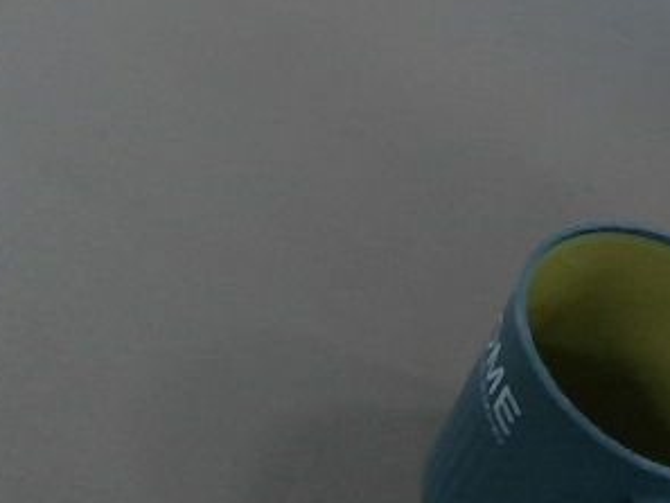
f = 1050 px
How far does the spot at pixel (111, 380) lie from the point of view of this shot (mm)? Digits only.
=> 344
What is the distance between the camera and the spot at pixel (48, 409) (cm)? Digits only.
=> 33.2
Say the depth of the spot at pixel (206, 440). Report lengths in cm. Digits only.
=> 33.8
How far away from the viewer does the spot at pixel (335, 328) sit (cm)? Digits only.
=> 38.0
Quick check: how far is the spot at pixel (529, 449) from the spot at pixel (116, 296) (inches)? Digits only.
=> 6.3
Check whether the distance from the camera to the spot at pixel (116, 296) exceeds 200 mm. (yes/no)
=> yes
